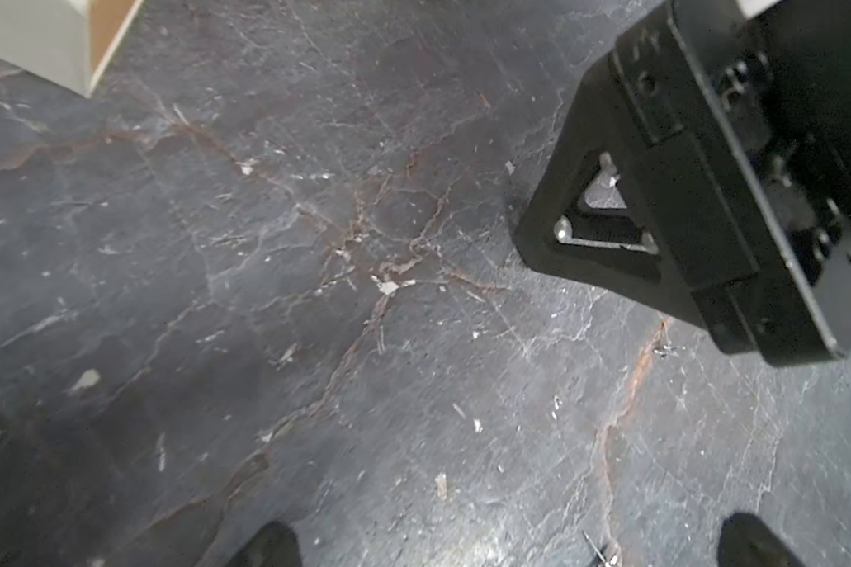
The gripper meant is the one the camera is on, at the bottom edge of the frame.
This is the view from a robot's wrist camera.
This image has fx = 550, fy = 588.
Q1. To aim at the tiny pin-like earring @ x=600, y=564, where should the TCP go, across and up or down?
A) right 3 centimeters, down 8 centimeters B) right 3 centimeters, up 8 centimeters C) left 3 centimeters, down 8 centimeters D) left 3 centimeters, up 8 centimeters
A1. A) right 3 centimeters, down 8 centimeters

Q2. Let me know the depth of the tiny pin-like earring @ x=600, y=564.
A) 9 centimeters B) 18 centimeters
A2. B) 18 centimeters

